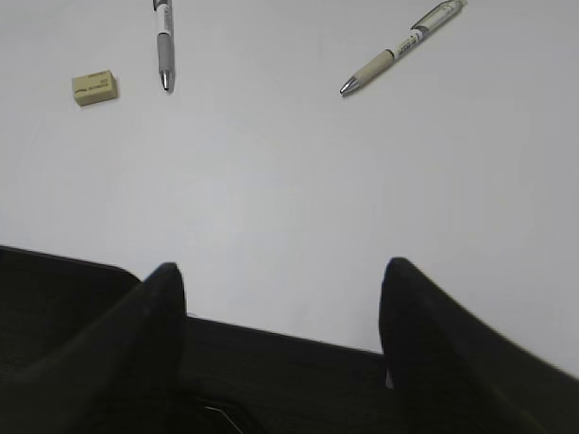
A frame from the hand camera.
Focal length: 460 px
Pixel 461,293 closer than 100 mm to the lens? No.
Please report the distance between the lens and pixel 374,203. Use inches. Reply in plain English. Measured from the camera, pixel 374,203 is 13.4 in away.
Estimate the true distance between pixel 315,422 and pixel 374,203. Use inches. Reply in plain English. A string stretched from pixel 315,422 to pixel 374,203 would measure 30.0 in.
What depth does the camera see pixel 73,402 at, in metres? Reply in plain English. The range from the camera to pixel 73,402 is 0.065 m.
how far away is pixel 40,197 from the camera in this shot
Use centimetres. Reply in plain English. The distance from the camera to pixel 40,197 is 35.5 cm.
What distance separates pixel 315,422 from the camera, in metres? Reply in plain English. The estimated depth of pixel 315,422 from the camera is 0.971 m.
